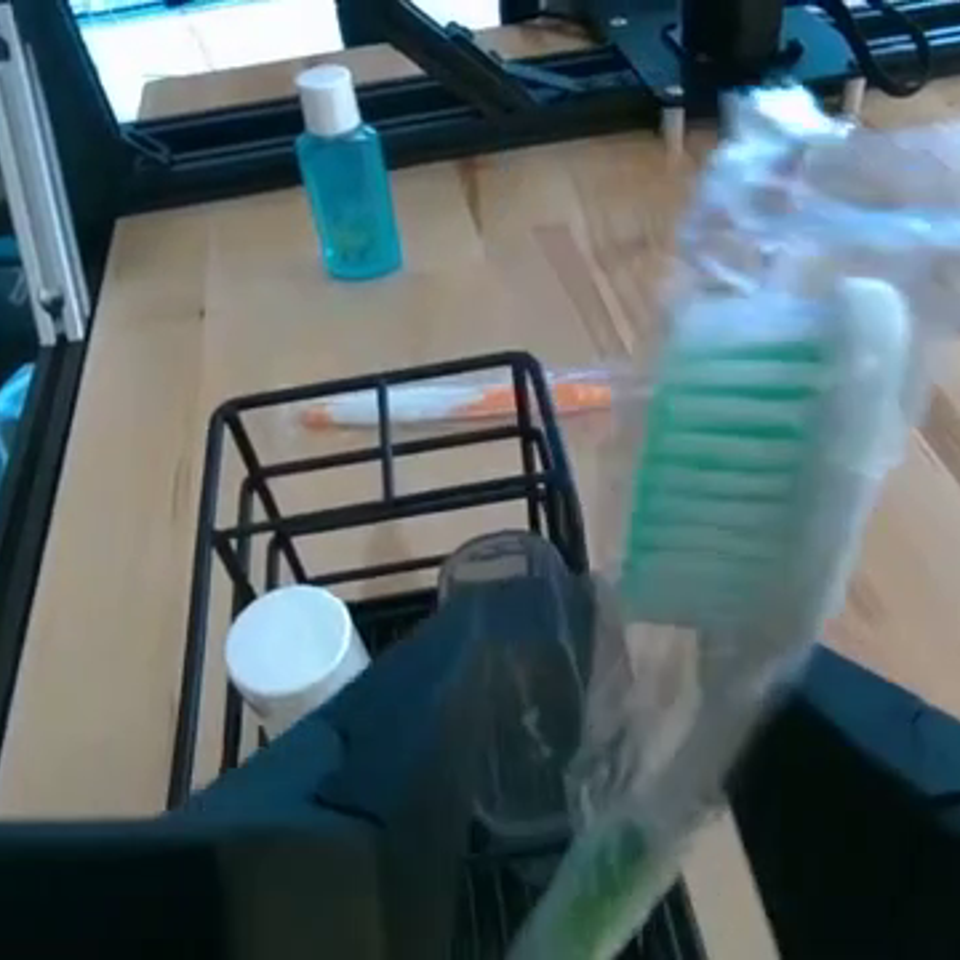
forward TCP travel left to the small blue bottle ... 11.6 inches.
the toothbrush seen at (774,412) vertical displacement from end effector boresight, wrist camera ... 1.3 inches up.
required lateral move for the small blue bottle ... Left.
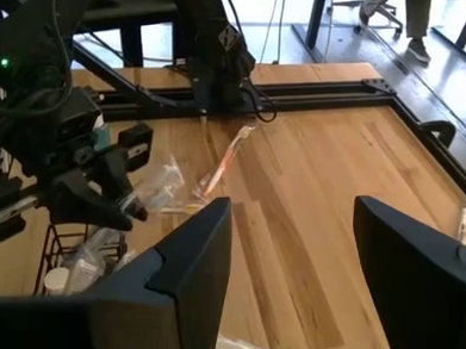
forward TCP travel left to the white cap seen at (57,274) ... 7.8 inches.
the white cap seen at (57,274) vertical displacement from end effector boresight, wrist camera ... 7.3 inches down.
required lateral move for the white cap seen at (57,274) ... Left.
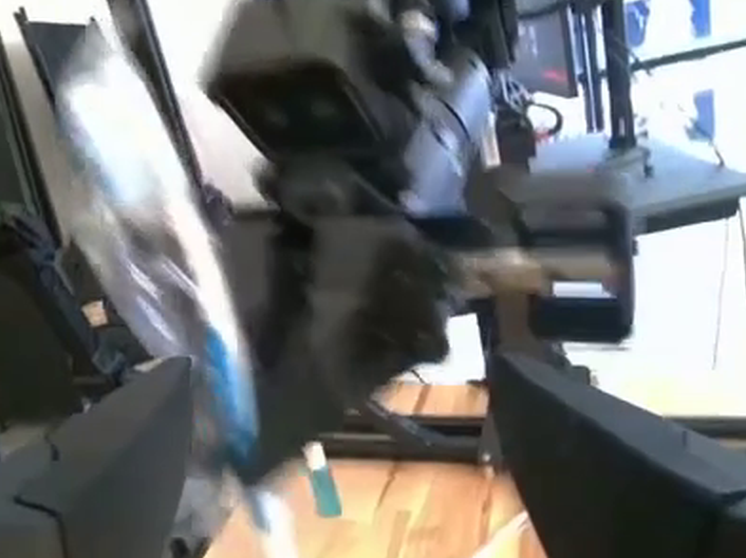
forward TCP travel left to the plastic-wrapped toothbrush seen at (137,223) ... 1.7 inches.
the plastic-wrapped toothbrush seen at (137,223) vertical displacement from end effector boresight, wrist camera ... 0.6 inches up.
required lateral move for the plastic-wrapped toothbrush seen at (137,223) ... Left.
